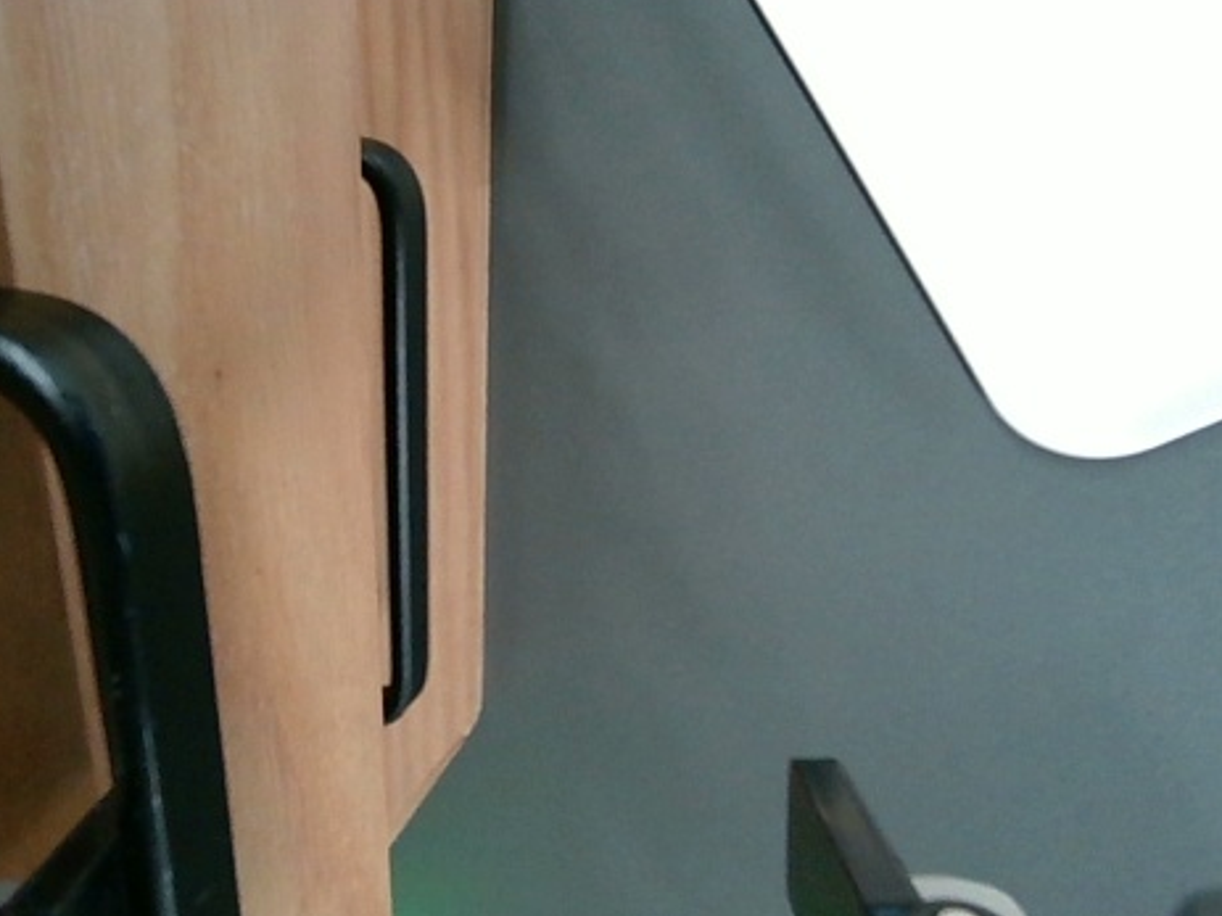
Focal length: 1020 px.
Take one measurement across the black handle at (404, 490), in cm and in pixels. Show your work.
Actual size ≈ 15.5 cm
Endpoints: (392, 148), (413, 702)
Apparent size = √((413 - 392)² + (702 - 148)²) = 554 px
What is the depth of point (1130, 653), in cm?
34.0
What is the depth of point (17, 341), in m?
0.107
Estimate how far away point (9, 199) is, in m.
0.125
